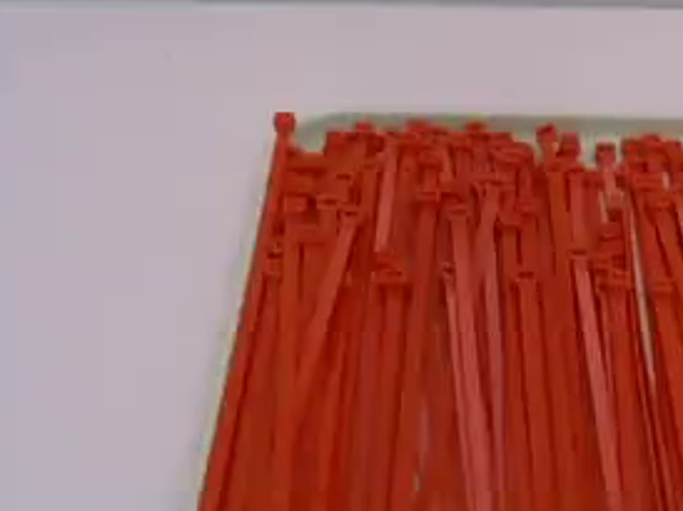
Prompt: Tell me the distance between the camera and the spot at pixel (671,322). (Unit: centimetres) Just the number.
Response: 35

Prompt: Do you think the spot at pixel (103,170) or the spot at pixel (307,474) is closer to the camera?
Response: spot at pixel (307,474)

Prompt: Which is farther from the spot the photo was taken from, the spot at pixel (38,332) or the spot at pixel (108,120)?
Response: spot at pixel (108,120)

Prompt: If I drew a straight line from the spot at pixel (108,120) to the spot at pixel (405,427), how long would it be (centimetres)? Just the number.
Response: 22

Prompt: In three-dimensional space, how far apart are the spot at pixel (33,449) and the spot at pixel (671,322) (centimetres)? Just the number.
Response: 23

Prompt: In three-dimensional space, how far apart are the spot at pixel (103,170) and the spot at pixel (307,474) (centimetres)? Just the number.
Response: 19

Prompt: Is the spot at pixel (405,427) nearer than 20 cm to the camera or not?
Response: Nope

